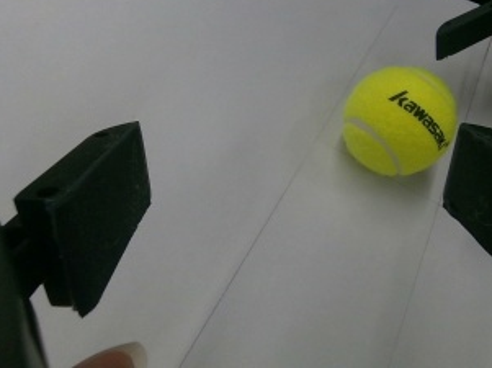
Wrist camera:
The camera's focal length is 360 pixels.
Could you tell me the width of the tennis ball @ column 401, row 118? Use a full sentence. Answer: To grasp the tennis ball @ column 401, row 118, the gripper must open about 6.1 centimetres.
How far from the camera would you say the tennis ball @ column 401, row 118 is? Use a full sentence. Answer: The tennis ball @ column 401, row 118 has a depth from the camera of 19.0 centimetres.
